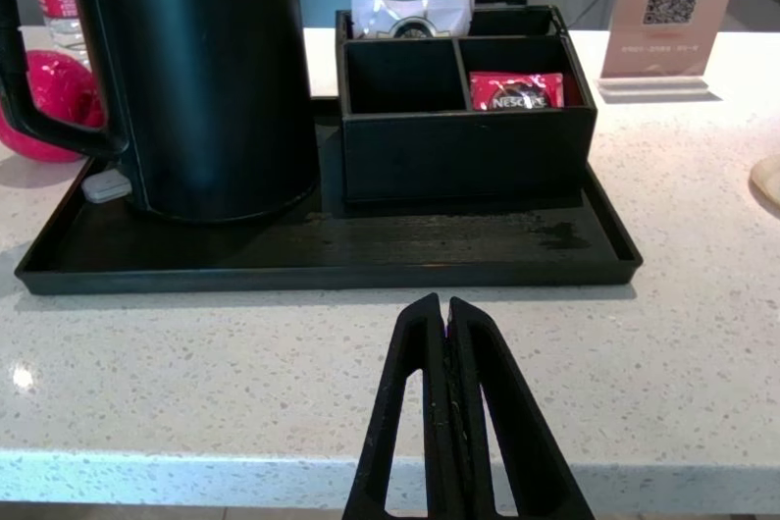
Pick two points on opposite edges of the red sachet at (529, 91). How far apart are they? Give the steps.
True size ≈ 6.4 cm
Edges: (471, 91), (562, 91)
Apparent size = 562 − 471 = 91 px
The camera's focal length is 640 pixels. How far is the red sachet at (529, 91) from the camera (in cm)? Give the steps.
Distance = focal length × true size / apparent size = 640 × 6.4 / 91 = 45.0 cm
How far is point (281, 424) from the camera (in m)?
0.303
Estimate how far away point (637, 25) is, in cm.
56.1
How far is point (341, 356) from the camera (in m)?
0.335
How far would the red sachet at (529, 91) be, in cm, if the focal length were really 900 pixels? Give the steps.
Distance = focal length × true size / apparent size = 900 × 6.4 / 91 = 63.3 cm
